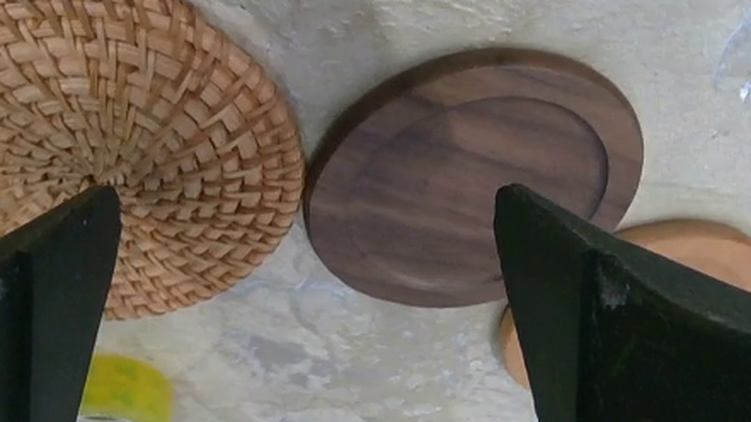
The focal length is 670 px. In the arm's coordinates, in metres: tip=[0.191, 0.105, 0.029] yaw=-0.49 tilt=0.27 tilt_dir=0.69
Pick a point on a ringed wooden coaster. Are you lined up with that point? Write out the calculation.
Ringed wooden coaster: at (714, 249)
Going straight down, the gripper lands at: (299, 152)
Gap right in the picture: about 0.124 m
Gap up in the picture: about -0.047 m
Picture right, in the arm's axes = (cos(yaw), sin(yaw)) = (cos(-0.49), sin(-0.49)) = (0.882, -0.471)
Picture up, in the arm's axes = (-sin(yaw), cos(yaw)) = (0.471, 0.882)
Move = gap right * picture right + gap up * picture up = 0.124 * (0.882, -0.471) + (-0.047) * (0.471, 0.882) = (0.087, -0.100) m
New position = tip + move = (0.191, 0.105) + (0.087, -0.100) = (0.278, 0.005) m
Length of the move = sqrt(0.087^2 + (-0.100)^2) = 0.133 m
Lined up (within 0.02 m)? 0.133 >= 0.02, so no
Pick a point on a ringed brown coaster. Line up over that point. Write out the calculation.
Ringed brown coaster: at (17, 92)
Going straight down, the gripper lands at: (299, 152)
Gap right in the picture: about -0.061 m
Gap up in the picture: about 0.021 m
Picture right, in the arm's axes = (cos(yaw), sin(yaw)) = (cos(-0.49), sin(-0.49)) = (0.882, -0.471)
Picture up, in the arm's axes = (-sin(yaw), cos(yaw)) = (0.471, 0.882)
Move = gap right * picture right + gap up * picture up = -0.061 * (0.882, -0.471) + 0.021 * (0.471, 0.882) = (-0.044, 0.047) m
New position = tip + move = (0.191, 0.105) + (-0.044, 0.047) = (0.147, 0.152) m
Length of the move = sqrt((-0.044)^2 + 0.047^2) = 0.064 m
Already lined up (within 0.02 m)? 0.064 >= 0.02, so no
